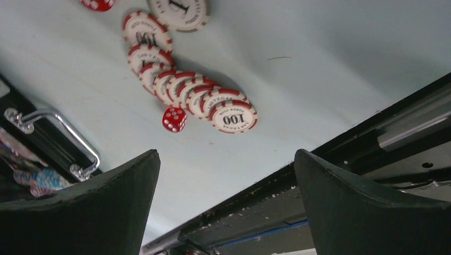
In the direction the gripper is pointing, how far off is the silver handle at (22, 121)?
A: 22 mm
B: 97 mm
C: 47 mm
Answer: B: 97 mm
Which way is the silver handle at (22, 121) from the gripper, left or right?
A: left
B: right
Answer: A: left
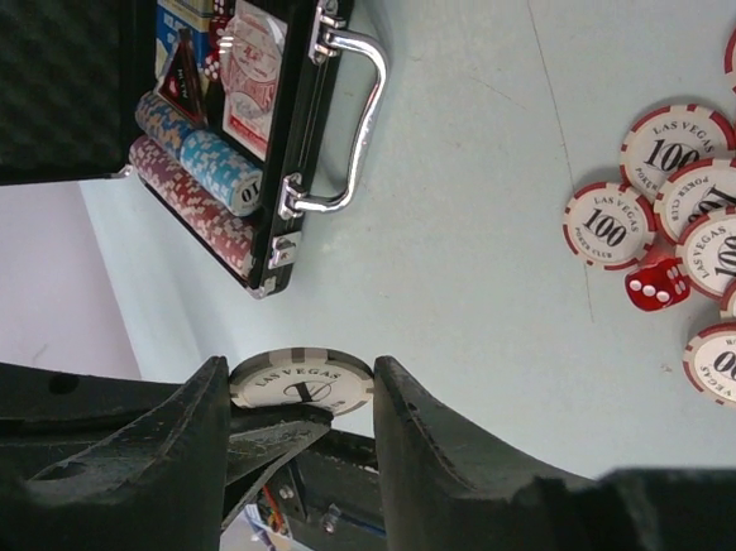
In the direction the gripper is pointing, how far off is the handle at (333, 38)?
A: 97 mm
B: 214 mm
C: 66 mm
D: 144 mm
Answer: B: 214 mm
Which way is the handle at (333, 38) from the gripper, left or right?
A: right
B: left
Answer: A: right
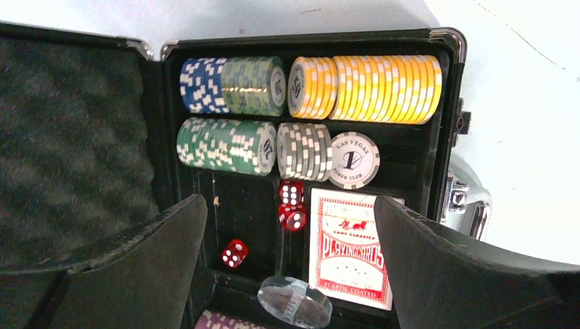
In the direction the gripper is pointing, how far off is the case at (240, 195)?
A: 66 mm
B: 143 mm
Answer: A: 66 mm
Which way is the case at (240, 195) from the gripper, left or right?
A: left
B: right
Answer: A: left
